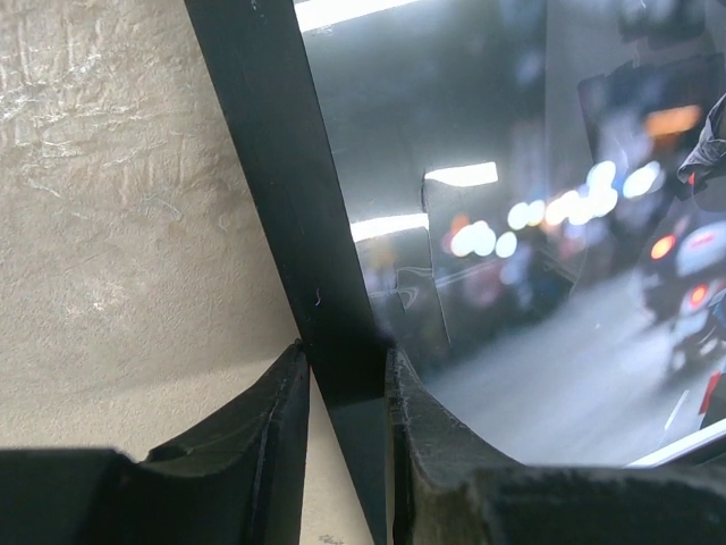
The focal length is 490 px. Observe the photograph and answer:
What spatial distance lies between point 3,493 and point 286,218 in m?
0.094

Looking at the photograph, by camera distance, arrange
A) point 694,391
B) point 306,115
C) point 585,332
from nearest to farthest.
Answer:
point 306,115 → point 585,332 → point 694,391

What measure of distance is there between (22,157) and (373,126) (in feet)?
0.264

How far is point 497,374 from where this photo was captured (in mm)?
167

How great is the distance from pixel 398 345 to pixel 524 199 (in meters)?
0.057

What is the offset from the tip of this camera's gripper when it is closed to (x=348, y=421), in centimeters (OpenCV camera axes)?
(0.0, 2.2, 0.8)

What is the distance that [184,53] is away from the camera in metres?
0.111

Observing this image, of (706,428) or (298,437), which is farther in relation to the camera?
(706,428)

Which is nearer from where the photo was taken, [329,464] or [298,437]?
[298,437]

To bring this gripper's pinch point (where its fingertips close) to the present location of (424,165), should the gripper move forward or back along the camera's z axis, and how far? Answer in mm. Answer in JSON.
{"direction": "back", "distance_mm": 22}

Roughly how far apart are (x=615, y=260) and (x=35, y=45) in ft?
0.552

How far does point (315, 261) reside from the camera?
5.08 inches

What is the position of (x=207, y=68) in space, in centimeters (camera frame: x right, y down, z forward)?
(-3.6, -4.7, 11.3)

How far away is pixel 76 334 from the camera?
132 millimetres

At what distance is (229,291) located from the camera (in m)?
0.139

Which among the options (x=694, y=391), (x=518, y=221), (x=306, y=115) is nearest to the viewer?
(x=306, y=115)

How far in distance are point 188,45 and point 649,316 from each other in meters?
0.173

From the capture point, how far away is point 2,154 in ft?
0.361

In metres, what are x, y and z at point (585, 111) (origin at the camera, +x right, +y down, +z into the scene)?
(0.061, -0.044, 0.132)

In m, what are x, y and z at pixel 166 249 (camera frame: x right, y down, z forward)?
(-0.052, -0.006, 0.129)

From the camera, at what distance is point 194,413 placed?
0.503 feet

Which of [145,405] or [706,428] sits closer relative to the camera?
[145,405]

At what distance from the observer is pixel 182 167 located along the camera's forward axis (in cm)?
12.1

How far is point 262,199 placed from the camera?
118 mm

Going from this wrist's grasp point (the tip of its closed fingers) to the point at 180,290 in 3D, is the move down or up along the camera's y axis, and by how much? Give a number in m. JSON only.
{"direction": "up", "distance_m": 0.021}

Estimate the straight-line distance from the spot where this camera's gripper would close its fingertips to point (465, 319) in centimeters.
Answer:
3.8

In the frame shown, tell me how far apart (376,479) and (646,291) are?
11.7 cm
